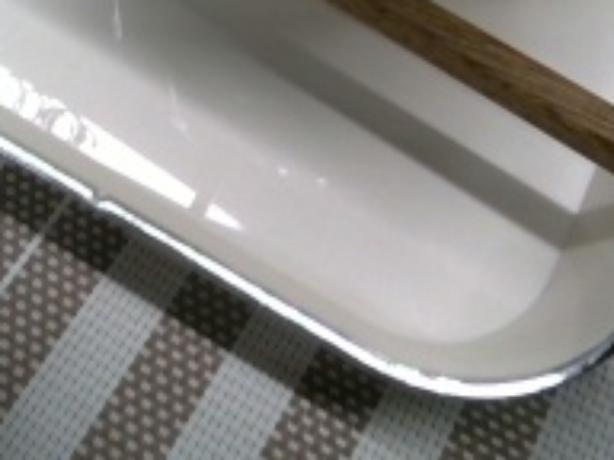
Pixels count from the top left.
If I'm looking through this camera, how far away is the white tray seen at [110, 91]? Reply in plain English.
Measured from the camera, the white tray seen at [110, 91] is 11 centimeters away.

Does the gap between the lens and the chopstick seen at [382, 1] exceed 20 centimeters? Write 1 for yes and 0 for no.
0

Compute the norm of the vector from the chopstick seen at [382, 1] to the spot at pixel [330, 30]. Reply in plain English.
distance from the chopstick seen at [382, 1] to the spot at pixel [330, 30] is roughly 3 centimeters

